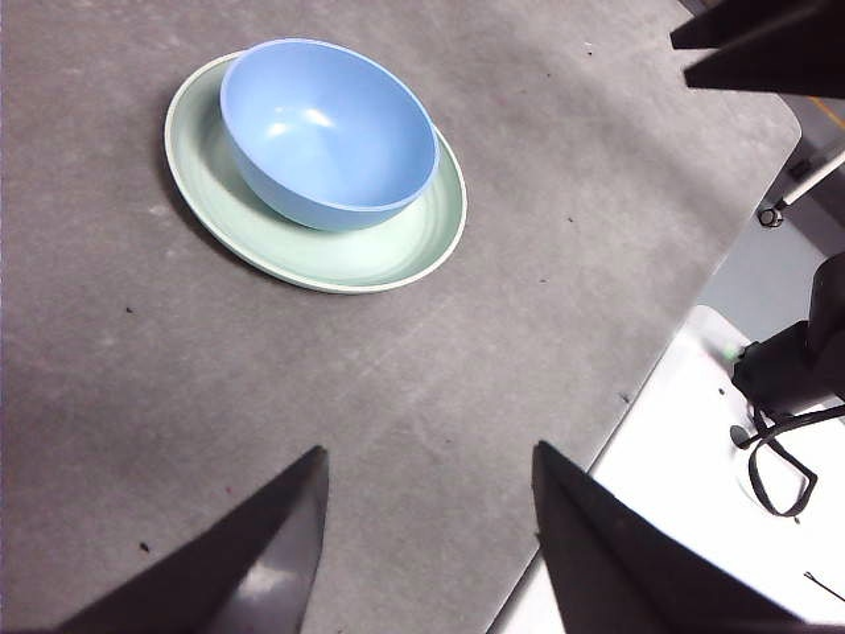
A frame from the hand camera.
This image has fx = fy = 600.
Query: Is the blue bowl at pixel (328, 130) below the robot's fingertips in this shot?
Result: no
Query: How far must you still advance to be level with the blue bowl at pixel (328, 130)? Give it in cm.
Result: about 35.5cm
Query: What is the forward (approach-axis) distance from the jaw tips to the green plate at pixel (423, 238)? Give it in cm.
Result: about 31.5cm
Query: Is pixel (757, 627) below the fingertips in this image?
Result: yes
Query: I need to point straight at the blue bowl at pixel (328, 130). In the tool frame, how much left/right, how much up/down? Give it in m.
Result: left by 0.077m, up by 0.046m
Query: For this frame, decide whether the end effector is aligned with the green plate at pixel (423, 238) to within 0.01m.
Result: no
